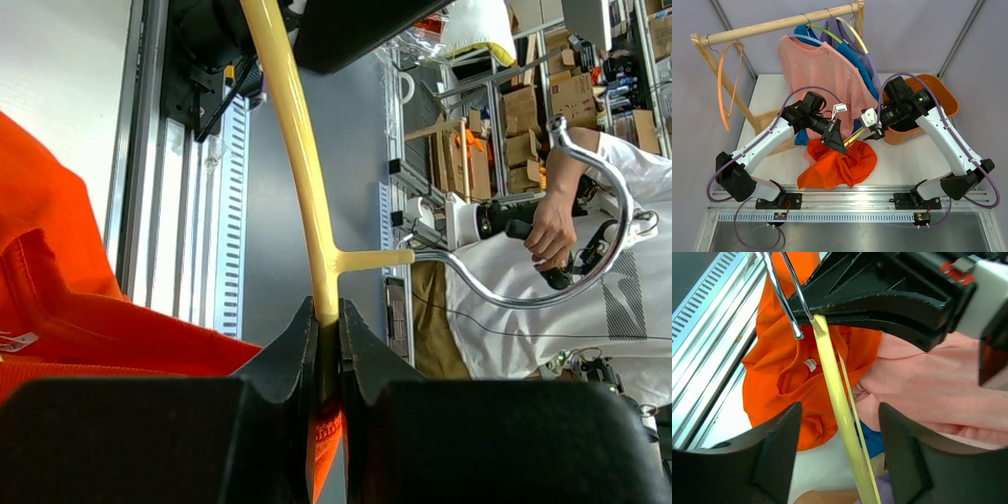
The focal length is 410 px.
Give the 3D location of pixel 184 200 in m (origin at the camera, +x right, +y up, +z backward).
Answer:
(-0.157, 0.057, -0.421)

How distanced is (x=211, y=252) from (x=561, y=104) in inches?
154.60

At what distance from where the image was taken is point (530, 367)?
0.978 metres

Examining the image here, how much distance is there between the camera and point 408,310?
2.644 ft

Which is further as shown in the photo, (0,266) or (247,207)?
(247,207)

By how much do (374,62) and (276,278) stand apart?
1.871 ft

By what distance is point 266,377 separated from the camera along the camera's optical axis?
0.079m

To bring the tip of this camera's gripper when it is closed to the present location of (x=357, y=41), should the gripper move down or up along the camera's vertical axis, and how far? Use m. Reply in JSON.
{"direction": "up", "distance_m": 0.078}

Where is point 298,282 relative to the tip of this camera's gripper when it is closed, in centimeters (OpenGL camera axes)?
(-5.0, -1.7, -40.4)

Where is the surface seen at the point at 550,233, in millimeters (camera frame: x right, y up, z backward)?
(385, 41, -738)

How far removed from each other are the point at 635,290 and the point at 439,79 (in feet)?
12.109

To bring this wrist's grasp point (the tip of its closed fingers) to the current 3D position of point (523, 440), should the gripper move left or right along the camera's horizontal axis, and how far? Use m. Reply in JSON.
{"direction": "right", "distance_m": 0.016}

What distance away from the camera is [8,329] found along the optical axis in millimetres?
238

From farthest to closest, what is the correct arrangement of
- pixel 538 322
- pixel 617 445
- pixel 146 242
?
1. pixel 538 322
2. pixel 146 242
3. pixel 617 445

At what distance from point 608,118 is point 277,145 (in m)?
3.664

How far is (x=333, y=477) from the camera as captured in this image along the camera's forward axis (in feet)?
1.817

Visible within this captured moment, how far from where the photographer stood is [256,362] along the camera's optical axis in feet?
0.288

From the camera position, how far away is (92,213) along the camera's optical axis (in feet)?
0.971

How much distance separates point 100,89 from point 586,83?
4063mm

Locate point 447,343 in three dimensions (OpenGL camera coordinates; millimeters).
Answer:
(267, -215, -1000)

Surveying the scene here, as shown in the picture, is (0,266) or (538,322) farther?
(538,322)

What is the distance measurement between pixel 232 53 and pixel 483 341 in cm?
83.0

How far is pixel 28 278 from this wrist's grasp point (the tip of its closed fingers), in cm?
21.2

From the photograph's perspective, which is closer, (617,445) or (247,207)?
(617,445)

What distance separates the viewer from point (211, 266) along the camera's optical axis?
438 mm

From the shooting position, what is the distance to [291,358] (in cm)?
8.9

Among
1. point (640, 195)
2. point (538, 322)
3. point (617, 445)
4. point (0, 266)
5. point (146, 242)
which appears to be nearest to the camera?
point (617, 445)
